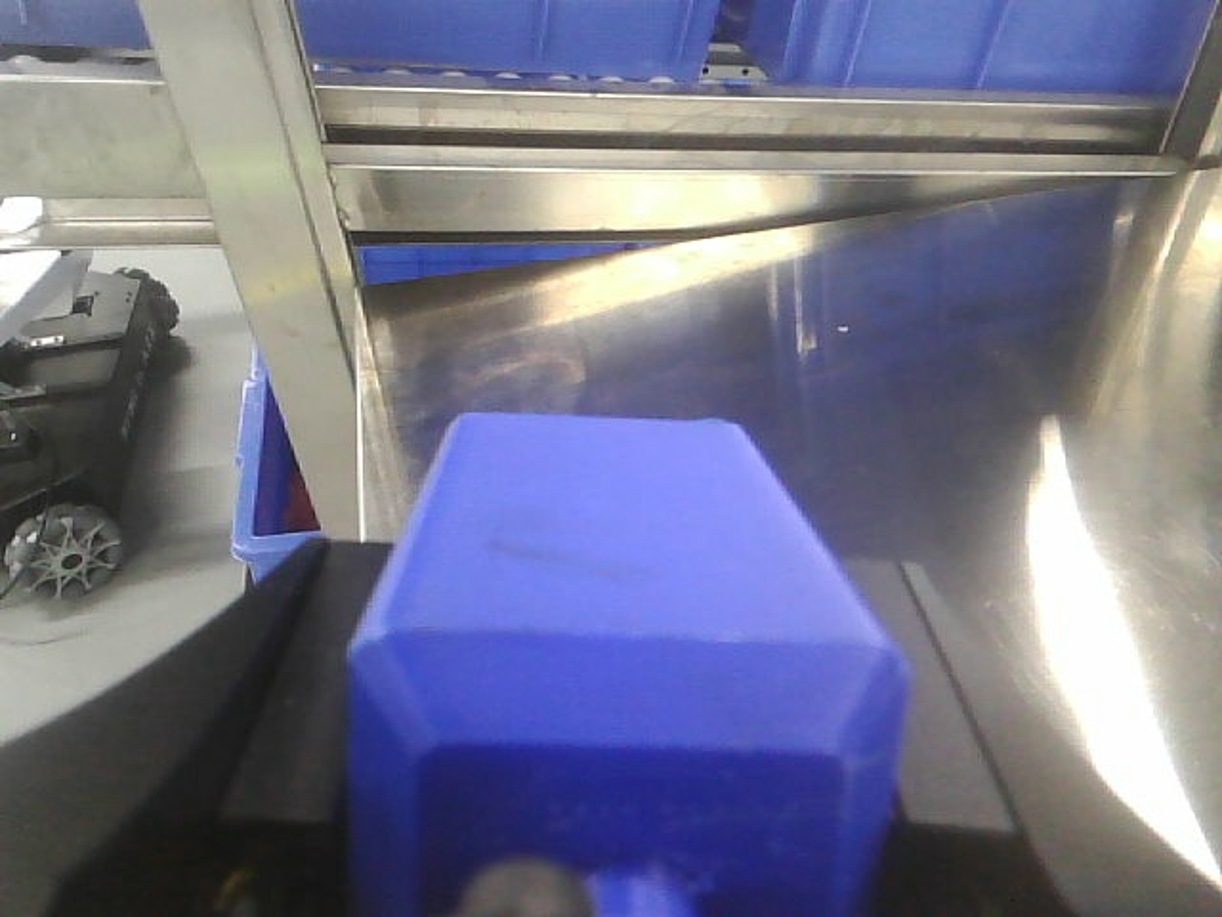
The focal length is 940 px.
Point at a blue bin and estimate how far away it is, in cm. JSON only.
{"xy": [621, 669], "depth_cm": 7.1}
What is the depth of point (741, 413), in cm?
44.8
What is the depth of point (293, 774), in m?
0.077
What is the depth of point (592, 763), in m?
0.071
